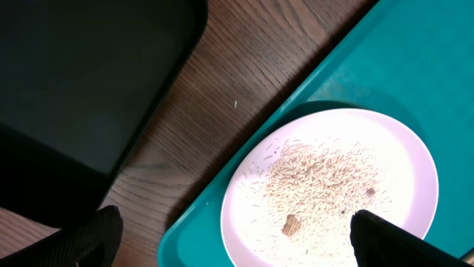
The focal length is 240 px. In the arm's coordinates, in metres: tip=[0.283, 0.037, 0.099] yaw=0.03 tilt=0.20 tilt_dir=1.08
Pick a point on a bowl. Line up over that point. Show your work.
Bowl: pixel (354, 125)
Going straight down, the gripper lands at: (224, 138)
Error right in the picture ≈ 0.101 m
Error up in the picture ≈ 0.014 m
Picture right, in the arm's axes = (cos(yaw), sin(yaw)) = (cos(0.03), sin(0.03)) = (1.000, 0.030)
Picture up, in the arm's axes = (-sin(yaw), cos(yaw)) = (-0.030, 1.000)
Move = error right × picture right + error up × picture up = 0.101 × (1.000, 0.030) + 0.014 × (-0.030, 1.000) = (0.101, 0.017) m
Target = tip + move = (0.283, 0.037) + (0.101, 0.017) = (0.384, 0.054) m
Length of the move = √(0.101² + 0.017²) = 0.102 m
Already lined up (within 0.02 m)? 0.102 ≥ 0.02, so no
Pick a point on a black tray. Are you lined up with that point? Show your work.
Black tray: pixel (94, 54)
Going straight down, the gripper lands at: (224, 138)
Error right in the picture ≈ -0.093 m
Error up in the picture ≈ 0.065 m
Picture right, in the arm's axes = (cos(yaw), sin(yaw)) = (cos(0.03), sin(0.03)) = (1.000, 0.030)
Picture up, in the arm's axes = (-sin(yaw), cos(yaw)) = (-0.030, 1.000)
Move = error right × picture right + error up × picture up = -0.093 × (1.000, 0.030) + 0.065 × (-0.030, 1.000) = (-0.095, 0.062) m
Target = tip + move = (0.283, 0.037) + (-0.095, 0.062) = (0.188, 0.099) m
Length of the move = √((-0.095)² + 0.062²) = 0.113 m
Lined up (within 0.02 m)? 0.113 ≥ 0.02, so no
